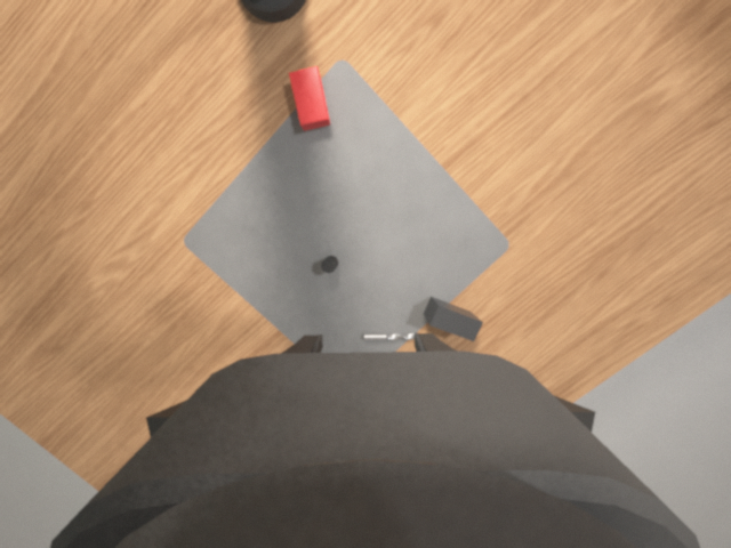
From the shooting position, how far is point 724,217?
36.6 centimetres

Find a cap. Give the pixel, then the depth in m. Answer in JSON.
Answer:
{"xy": [329, 264], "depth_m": 0.351}

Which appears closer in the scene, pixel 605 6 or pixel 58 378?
pixel 605 6

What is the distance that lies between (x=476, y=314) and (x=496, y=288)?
0.046 metres

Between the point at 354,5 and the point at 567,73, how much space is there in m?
0.270

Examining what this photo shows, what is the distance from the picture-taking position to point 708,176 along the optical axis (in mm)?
357

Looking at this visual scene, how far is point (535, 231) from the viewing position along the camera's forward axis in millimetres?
371

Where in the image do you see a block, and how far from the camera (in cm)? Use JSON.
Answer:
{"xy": [452, 319], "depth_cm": 34.8}

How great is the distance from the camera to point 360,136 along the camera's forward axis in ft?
1.147

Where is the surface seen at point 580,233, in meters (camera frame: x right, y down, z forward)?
(0.293, -0.055, 0.371)

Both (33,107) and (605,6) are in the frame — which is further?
(33,107)

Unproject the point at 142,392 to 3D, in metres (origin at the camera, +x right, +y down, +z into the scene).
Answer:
(-0.344, 0.182, 0.421)

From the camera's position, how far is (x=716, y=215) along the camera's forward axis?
36.6cm

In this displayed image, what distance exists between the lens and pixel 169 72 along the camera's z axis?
1.108ft

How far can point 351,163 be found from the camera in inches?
14.01

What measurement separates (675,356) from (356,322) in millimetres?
1769

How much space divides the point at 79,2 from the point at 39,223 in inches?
10.94

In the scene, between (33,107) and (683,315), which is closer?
(33,107)

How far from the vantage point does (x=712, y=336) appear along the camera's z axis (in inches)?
50.36
